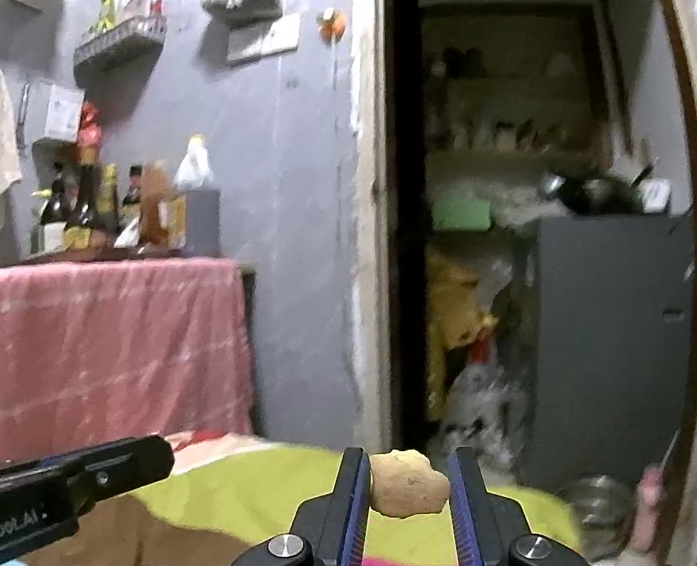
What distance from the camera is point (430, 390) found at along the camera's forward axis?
1.737 m

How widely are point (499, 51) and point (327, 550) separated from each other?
2368mm

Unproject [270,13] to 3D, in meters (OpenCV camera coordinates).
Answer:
(-0.188, -0.607, 0.869)

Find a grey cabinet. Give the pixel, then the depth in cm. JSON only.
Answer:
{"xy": [612, 355], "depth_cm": 102.9}

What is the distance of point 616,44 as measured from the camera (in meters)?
1.564

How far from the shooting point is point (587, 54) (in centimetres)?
177.5

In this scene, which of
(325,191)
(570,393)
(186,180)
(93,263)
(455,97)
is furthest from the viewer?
(455,97)

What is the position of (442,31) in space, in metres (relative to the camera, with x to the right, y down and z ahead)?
(0.441, -1.326, 2.042)

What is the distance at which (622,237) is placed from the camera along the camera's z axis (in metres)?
1.021

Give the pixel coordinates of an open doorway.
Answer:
(524,223)

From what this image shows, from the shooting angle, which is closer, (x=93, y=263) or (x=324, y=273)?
(x=93, y=263)

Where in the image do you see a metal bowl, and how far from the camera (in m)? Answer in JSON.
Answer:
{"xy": [601, 504], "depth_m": 0.895}

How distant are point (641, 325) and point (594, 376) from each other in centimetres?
19.2

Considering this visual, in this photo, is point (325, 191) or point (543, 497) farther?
point (325, 191)

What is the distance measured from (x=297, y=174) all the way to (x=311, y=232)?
124mm

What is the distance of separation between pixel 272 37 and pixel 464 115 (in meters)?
1.367

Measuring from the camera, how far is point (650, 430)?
98.8 cm

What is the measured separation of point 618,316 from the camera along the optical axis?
40.37 inches

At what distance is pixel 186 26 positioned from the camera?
0.960 meters

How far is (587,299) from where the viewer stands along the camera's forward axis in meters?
1.046
